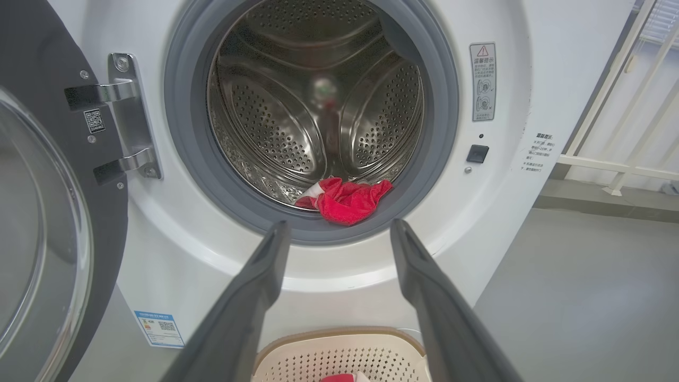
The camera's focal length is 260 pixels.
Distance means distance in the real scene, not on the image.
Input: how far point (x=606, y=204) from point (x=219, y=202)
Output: The distance of point (x=606, y=204) from point (x=219, y=202) is about 1786 mm.
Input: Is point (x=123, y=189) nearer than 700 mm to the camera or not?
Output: yes
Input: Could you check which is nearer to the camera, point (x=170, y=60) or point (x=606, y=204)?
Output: Looking at point (x=170, y=60) and point (x=606, y=204), the camera sits closer to point (x=170, y=60).
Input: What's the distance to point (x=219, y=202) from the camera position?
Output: Relative to the camera, point (x=219, y=202) sits at a depth of 352 mm.
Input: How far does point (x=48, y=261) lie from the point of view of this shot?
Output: The camera sees point (x=48, y=261) at a depth of 203 mm.
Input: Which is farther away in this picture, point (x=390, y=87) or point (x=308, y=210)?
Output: Of point (x=390, y=87) and point (x=308, y=210), the one sitting further away is point (x=390, y=87).
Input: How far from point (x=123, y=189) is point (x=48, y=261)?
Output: A straight line from point (x=48, y=261) to point (x=123, y=189) would be 103 mm long.
